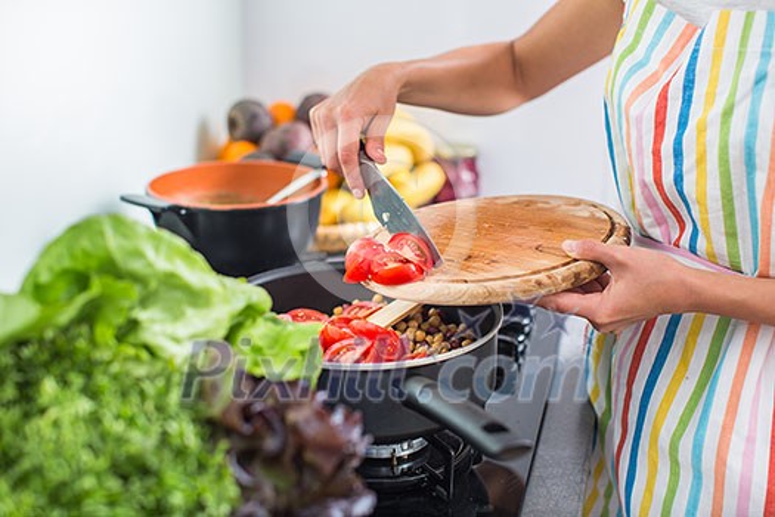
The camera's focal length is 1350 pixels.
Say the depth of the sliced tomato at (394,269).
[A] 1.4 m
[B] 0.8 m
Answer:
[A] 1.4 m
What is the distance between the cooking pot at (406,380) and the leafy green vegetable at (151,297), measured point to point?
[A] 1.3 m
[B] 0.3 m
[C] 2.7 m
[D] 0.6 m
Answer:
[B] 0.3 m
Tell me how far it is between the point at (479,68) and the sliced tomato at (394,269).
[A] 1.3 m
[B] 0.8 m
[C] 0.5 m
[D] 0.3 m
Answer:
[C] 0.5 m
